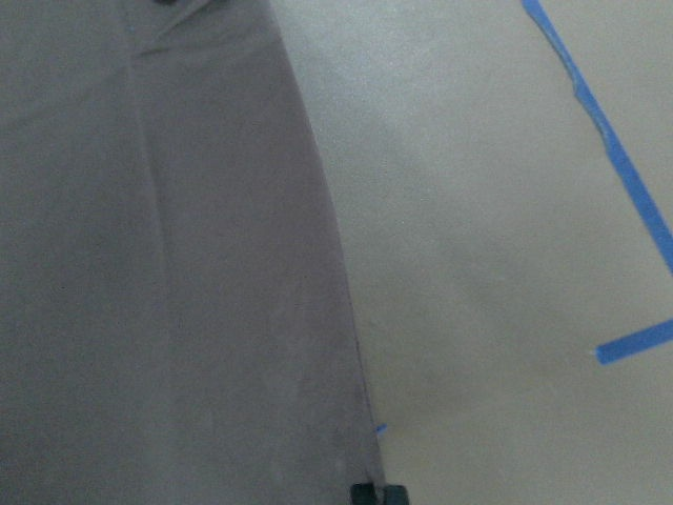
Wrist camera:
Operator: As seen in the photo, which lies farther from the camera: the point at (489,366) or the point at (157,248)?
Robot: the point at (157,248)
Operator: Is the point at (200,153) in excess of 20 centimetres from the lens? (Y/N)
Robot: Y
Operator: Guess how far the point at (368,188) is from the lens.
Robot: about 28.2 centimetres
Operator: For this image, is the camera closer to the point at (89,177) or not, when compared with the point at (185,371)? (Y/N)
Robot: N
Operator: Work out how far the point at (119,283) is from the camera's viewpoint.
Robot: about 28.7 centimetres
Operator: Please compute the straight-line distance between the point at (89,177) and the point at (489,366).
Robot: about 26.5 centimetres
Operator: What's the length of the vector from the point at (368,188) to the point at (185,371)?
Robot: about 14.4 centimetres
